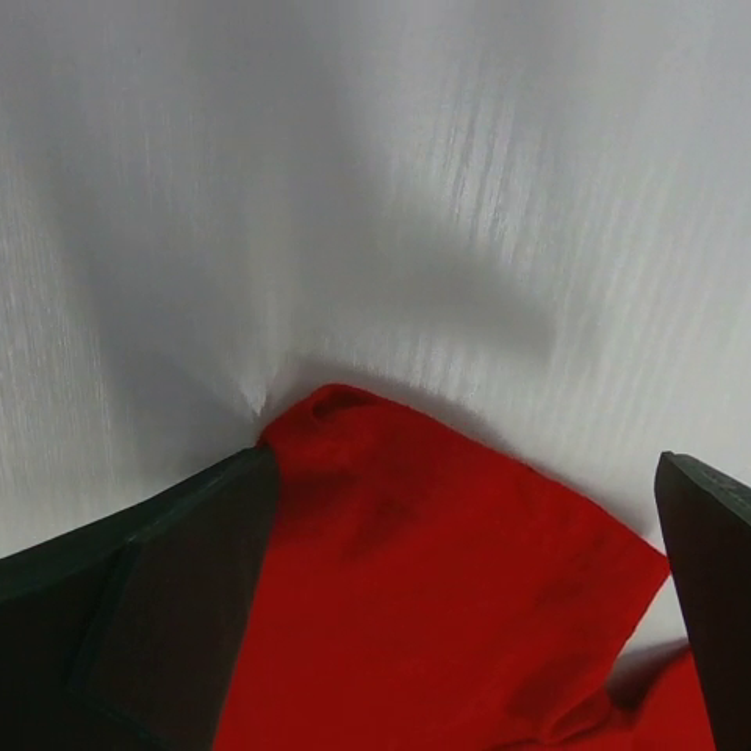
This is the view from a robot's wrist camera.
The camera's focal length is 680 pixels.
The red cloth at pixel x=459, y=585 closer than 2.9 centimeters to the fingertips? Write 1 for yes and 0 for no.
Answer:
0
